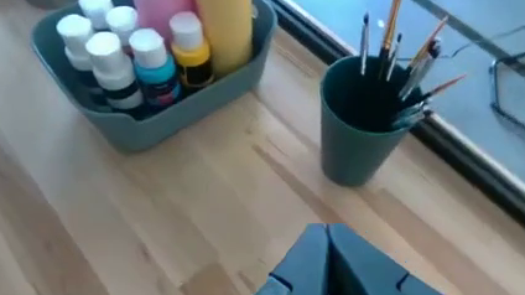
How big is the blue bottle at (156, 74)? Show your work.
Real span ≈ 7.4 cm
Endpoints: (141, 29), (167, 106)
Span in the image = √((167 − 141)² + (106 − 29)²) = 81 px
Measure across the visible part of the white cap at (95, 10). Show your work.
Real span ≈ 2.5 cm
Endpoints: (84, 14), (113, 4)
Span in the image = √((113 − 84)² + (14 − 4)²) = 31 px
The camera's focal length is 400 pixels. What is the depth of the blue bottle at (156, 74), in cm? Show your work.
Distance from the camera = focal length × real span ÷ span in the image = 400 × 7.4 ÷ 81 = 36.5 cm
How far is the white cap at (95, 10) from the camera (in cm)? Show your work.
Distance from the camera = focal length × real span ÷ span in the image = 400 × 2.5 ÷ 31 = 32.3 cm
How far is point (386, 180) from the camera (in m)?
0.40
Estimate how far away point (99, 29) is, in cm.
34.9
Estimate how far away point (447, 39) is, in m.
1.78
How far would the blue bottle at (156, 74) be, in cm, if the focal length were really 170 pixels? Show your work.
Distance from the camera = focal length × real span ÷ span in the image = 170 × 7.4 ÷ 81 = 15.5 cm
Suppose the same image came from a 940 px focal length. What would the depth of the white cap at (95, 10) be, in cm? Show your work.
Distance from the camera = focal length × real span ÷ span in the image = 940 × 2.5 ÷ 31 = 75.8 cm
